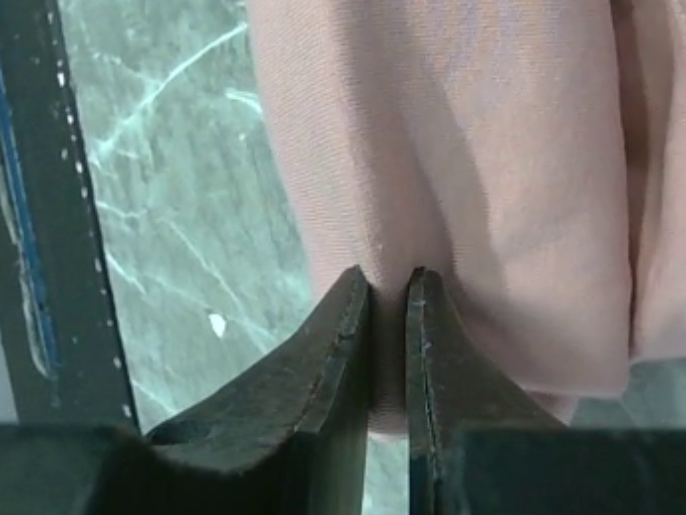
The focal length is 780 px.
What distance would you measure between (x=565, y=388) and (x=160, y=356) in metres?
0.205

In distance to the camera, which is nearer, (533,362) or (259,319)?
(533,362)

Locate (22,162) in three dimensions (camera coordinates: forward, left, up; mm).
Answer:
(374, 148, 45)

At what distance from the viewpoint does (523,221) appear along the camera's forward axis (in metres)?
0.138

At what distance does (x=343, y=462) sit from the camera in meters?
0.109

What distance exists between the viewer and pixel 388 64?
0.132m

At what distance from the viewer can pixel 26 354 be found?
0.399 m

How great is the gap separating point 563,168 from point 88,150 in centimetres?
24.4

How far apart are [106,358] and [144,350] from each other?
3.1cm

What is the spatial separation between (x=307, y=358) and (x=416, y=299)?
0.031m

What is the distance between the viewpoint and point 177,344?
305 mm

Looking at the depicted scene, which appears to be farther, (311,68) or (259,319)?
(259,319)

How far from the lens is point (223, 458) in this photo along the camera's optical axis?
0.065m

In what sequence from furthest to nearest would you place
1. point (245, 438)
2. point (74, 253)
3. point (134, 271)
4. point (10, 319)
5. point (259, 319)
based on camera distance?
point (10, 319)
point (74, 253)
point (134, 271)
point (259, 319)
point (245, 438)

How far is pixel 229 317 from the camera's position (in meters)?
0.277

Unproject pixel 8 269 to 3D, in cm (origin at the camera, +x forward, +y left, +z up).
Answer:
(39.8, 16.2, -0.5)

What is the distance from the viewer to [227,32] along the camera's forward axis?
0.820 ft

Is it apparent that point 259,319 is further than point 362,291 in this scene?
Yes

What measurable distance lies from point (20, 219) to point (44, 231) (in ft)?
0.064

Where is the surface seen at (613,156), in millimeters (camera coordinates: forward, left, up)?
(136, -49, 18)

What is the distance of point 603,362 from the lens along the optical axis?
0.474 ft

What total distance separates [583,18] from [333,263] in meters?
0.062

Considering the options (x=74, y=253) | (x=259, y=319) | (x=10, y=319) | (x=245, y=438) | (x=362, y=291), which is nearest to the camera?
(x=245, y=438)
